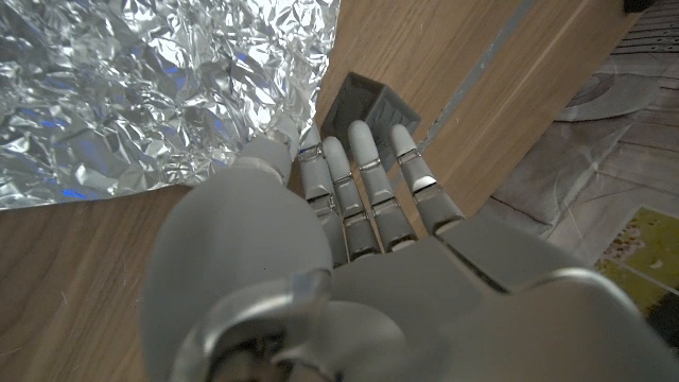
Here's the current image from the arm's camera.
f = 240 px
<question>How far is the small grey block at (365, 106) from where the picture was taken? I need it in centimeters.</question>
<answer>18.1</answer>
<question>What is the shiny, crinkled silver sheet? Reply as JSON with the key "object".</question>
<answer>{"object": "aluminium foil"}</answer>
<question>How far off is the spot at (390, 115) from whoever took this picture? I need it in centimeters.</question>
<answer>18.7</answer>
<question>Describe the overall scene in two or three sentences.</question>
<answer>A grey and silver robotic hand reaches over a brown wood-grain surface. A crumpled sheet of shiny foil lies to the left, and a small grey angular object sits just beyond the fingertips. On the right, past the edge of the surface, there is a pale patterned area with a yellowish patch.</answer>
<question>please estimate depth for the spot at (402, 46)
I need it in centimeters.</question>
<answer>22.5</answer>
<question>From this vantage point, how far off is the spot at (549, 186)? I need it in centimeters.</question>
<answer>40.8</answer>
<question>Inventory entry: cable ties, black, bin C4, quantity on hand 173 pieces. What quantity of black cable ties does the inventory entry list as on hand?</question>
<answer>The entry lists 173 pieces on hand.</answer>
